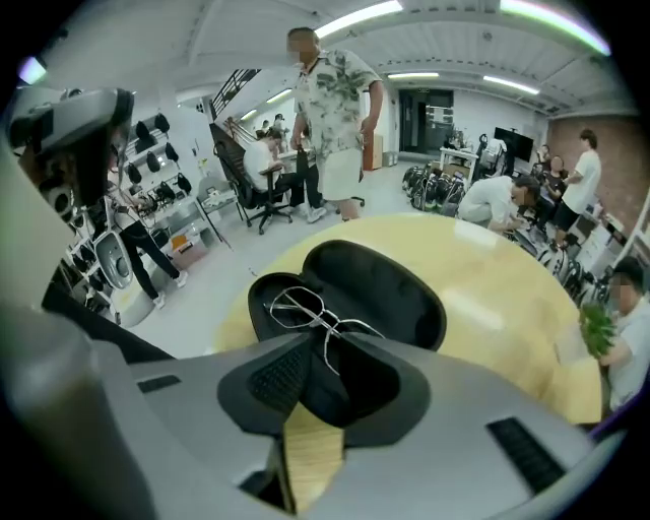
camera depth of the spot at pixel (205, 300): 1123 millimeters
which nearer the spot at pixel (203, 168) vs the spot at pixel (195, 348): the spot at pixel (195, 348)
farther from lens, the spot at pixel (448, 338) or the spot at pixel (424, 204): the spot at pixel (424, 204)
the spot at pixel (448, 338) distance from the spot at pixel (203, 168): 5183 millimeters
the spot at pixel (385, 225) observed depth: 275 millimeters
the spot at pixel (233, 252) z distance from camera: 1579 millimeters
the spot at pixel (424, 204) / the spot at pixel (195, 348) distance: 2681 millimeters
